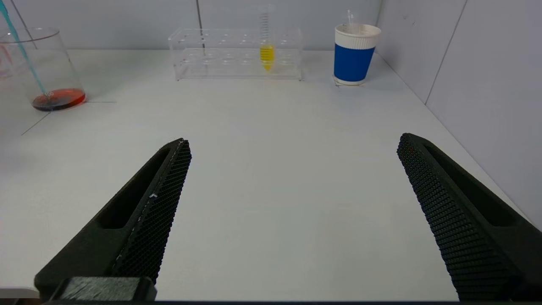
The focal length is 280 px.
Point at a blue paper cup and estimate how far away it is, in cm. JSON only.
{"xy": [356, 36], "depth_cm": 44.1}
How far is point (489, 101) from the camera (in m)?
0.32
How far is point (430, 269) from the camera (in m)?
0.23
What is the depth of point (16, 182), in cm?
30.1
